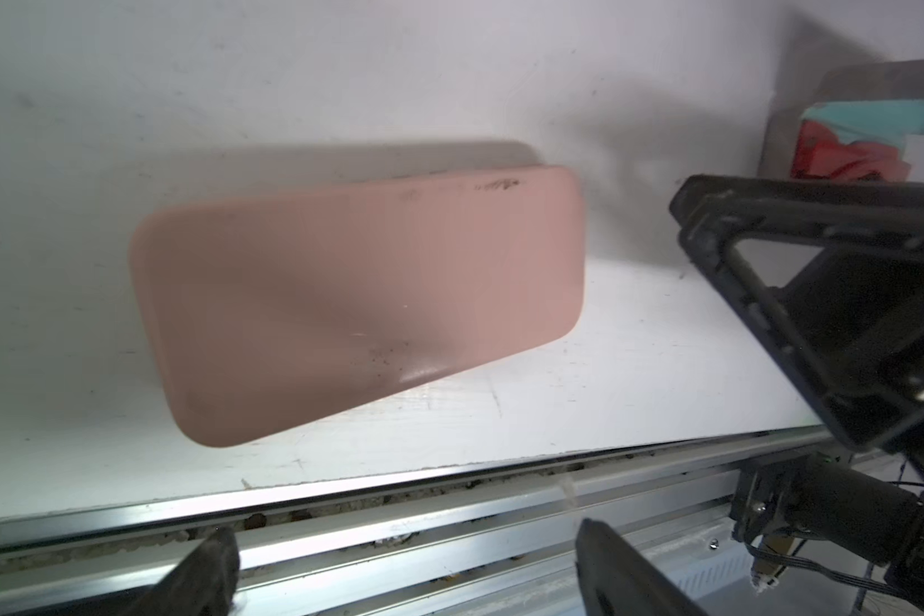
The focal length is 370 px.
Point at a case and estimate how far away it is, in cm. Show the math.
Location: (354, 301)
Opposite edges: (149, 343), (585, 214)
Size in the image = √((585 - 149)² + (343 - 214)²) = 455 px
Actual size ≈ 16.6 cm
Depth = focal length · actual size / size in the image = 370 · 16.6 / 455 = 13.5 cm
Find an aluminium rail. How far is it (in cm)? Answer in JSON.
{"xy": [407, 508], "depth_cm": 19.1}
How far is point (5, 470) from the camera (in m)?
0.125
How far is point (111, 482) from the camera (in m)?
0.138
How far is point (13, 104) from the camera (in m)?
0.106
